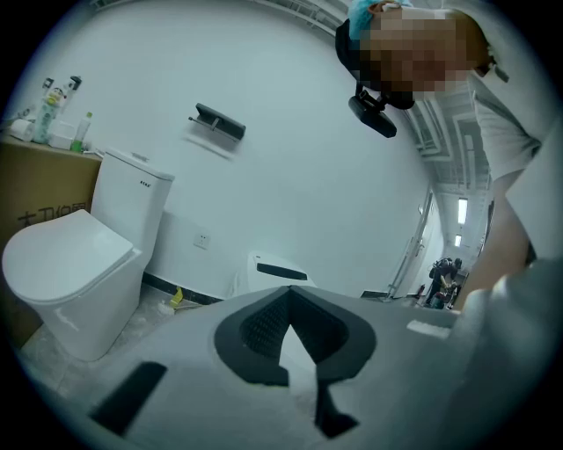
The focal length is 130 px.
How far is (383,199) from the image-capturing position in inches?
45.37

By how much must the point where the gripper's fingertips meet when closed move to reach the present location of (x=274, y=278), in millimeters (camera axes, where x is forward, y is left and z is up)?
(460, 53, -201)

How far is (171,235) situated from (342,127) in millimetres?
1374

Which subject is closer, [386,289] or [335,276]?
[335,276]

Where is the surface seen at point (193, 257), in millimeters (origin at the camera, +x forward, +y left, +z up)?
(689, 548, -218)

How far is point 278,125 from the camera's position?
707 mm

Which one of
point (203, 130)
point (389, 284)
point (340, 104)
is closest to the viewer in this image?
point (203, 130)

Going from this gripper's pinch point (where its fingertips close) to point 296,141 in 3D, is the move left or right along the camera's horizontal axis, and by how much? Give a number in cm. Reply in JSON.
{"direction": "right", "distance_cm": 6.1}

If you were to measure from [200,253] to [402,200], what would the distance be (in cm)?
209.2

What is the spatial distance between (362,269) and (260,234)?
1139 mm

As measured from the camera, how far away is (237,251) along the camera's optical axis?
775 mm

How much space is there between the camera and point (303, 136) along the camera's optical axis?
30.38 inches

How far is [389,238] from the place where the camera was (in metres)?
1.328

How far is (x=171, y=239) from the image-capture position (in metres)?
0.626

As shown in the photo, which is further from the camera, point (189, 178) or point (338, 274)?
point (338, 274)

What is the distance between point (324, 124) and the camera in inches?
31.54

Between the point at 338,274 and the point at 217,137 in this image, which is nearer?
the point at 217,137

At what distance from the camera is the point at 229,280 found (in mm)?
791

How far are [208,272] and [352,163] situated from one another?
4.253 ft

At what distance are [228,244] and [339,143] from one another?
1.045 meters

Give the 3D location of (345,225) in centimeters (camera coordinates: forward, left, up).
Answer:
(102.4, -48.7, -3.1)

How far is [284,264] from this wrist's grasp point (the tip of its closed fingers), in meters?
0.637

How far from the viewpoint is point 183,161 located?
57.8cm

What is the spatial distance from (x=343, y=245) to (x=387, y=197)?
0.743 metres

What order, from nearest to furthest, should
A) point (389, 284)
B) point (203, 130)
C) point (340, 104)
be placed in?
point (203, 130)
point (340, 104)
point (389, 284)

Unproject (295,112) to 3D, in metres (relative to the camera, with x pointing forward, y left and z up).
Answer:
(0.720, -0.065, 0.713)

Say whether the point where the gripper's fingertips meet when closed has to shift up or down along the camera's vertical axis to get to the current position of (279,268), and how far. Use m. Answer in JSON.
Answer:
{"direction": "down", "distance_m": 0.176}
